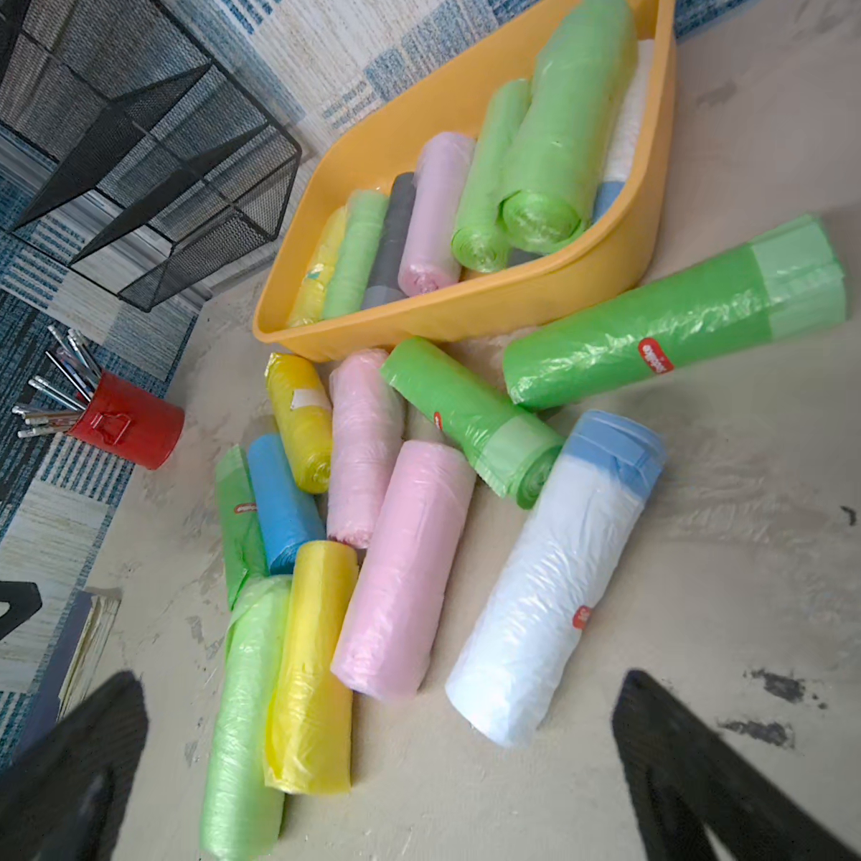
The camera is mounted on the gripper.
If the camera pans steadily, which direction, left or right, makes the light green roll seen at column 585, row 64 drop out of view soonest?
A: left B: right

A

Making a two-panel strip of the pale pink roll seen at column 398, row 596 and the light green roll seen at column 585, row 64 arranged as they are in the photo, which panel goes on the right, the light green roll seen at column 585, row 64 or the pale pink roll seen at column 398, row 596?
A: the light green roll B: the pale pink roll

A

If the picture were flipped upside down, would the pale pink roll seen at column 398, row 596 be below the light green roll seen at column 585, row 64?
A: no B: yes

A

